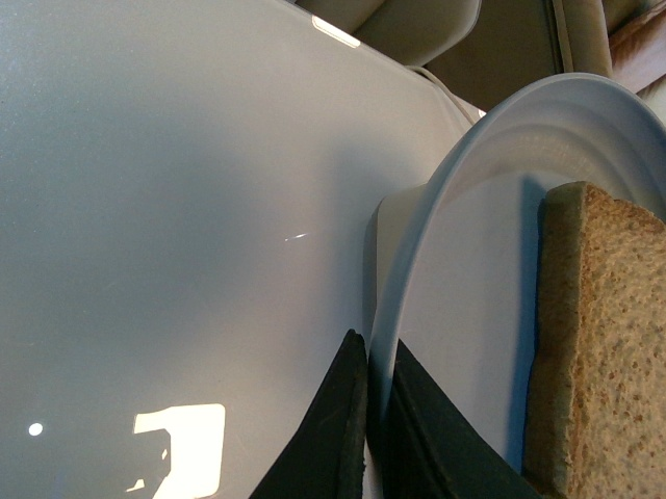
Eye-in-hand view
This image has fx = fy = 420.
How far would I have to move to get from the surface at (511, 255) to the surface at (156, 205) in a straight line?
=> around 30.5 cm
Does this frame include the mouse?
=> no
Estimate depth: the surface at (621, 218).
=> around 15.8 cm
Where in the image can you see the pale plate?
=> (484, 261)
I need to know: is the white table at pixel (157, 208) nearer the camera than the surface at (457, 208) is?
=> no
